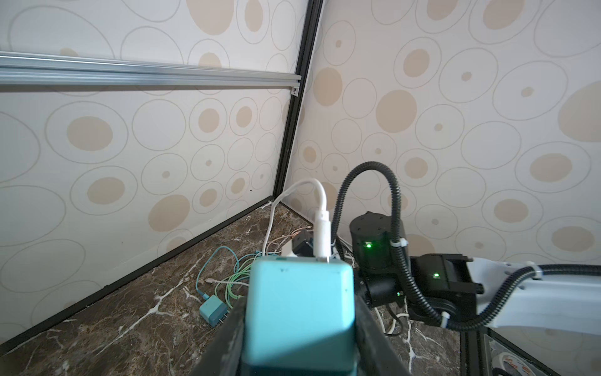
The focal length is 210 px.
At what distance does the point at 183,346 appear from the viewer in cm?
41.8

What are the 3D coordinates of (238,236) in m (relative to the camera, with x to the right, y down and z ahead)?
(-0.187, 0.143, 0.671)

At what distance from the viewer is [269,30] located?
0.539 metres

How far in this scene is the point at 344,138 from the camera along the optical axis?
690mm

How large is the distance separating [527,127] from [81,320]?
0.984 metres

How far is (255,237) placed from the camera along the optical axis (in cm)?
68.2

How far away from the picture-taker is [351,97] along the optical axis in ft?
2.086

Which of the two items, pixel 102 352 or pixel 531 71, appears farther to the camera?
pixel 531 71

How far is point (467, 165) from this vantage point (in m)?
0.524

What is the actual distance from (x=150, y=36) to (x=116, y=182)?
0.873ft

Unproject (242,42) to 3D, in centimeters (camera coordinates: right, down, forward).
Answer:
(-13.1, -32.2, 49.7)

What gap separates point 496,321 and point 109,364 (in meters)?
0.598

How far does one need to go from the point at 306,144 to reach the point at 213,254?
0.463 m

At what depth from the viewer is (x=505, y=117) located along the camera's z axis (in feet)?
1.508

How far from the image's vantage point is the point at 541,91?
41.9 cm

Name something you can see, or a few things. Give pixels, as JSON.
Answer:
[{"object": "white cable", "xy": [321, 227]}]

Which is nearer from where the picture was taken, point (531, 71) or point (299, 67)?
point (531, 71)
